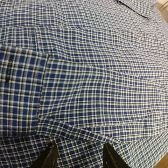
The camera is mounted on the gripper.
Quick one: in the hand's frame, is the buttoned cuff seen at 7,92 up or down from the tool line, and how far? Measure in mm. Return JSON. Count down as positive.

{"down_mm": -52}

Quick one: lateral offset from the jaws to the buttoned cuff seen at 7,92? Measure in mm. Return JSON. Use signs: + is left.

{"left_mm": 53}

